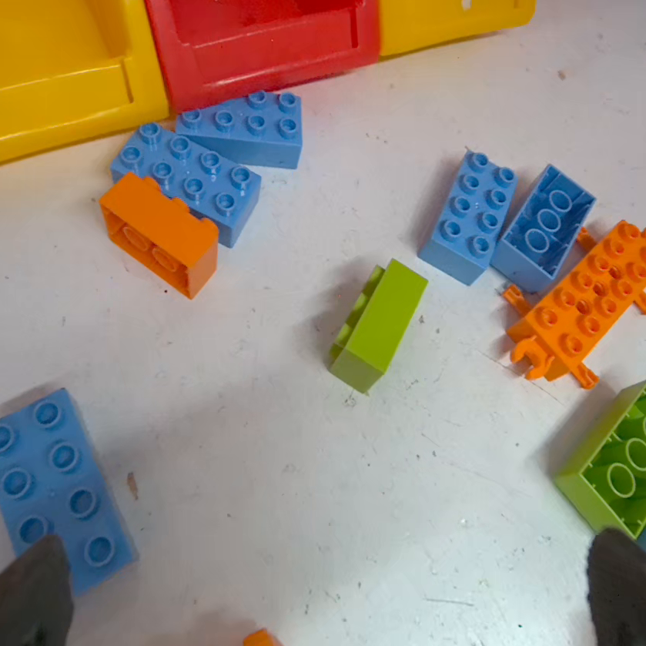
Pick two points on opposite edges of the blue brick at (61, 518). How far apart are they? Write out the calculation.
Real span ~ 6.4 cm
Opposite edges: (15, 411), (91, 587)
Apparent span = sqrt((91 - 15)**2 + (587 - 411)**2) = 192 px
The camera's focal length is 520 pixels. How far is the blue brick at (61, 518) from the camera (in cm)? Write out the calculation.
Distance = focal length * real span / apparent span = 520 * 6.4 / 192 = 17.3 cm
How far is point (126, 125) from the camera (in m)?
0.244
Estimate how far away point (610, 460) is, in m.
0.233
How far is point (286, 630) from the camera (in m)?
0.193
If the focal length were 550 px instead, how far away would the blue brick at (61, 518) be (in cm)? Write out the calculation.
Distance = focal length * real span / apparent span = 550 * 6.4 / 192 = 18.3 cm
